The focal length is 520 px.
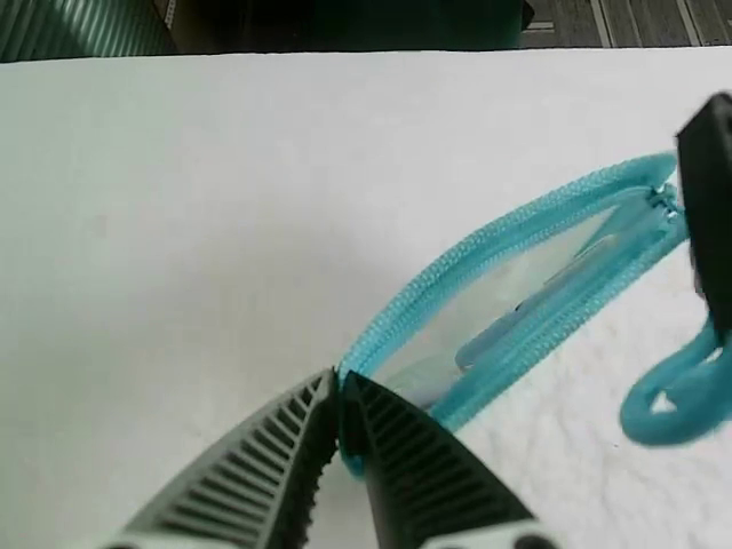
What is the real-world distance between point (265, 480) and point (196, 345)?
259 millimetres

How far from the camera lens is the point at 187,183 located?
0.377m

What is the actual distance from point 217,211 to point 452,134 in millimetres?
181

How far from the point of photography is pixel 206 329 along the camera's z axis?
33.6 cm

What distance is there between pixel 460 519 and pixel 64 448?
1.016 ft

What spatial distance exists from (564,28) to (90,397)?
135.4 centimetres

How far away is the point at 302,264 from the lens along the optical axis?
352 mm

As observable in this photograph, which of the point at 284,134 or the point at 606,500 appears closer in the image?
the point at 606,500

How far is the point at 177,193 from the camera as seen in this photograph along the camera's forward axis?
374 mm

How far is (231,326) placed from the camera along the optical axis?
33.7 cm

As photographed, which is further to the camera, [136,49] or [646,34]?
[646,34]

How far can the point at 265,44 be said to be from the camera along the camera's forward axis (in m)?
1.088

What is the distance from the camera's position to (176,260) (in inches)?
13.98

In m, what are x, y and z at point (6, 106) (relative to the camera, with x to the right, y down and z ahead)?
(-0.284, -0.134, 0.408)

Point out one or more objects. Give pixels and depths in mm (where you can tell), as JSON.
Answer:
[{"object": "slider", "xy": [660, 199], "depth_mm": 142}, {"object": "pale blue stick", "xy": [515, 324]}, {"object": "zip", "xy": [458, 261], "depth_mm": 134}, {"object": "pouch", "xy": [503, 286]}, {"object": "white table", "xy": [172, 229], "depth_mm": 364}]

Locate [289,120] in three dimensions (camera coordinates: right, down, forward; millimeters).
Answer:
(-58, -119, 394)

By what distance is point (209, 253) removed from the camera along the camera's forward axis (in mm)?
356

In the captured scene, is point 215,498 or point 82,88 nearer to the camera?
point 215,498
